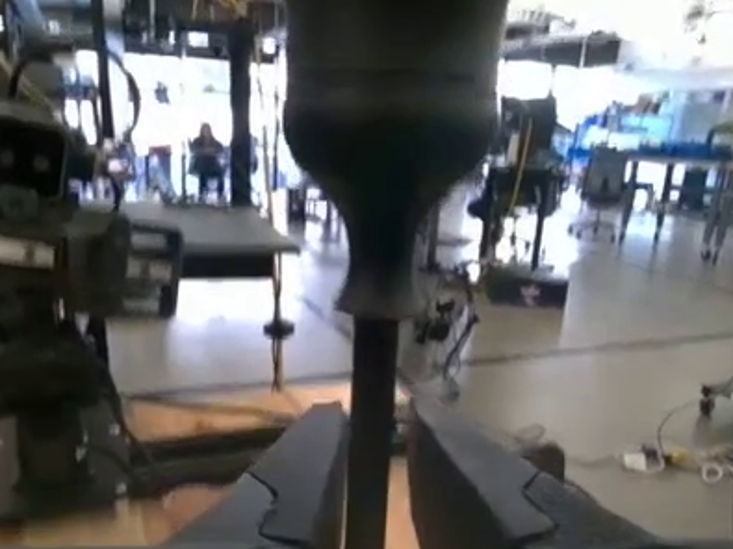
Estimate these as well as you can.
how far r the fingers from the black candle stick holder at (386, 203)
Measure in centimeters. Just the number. 4.3
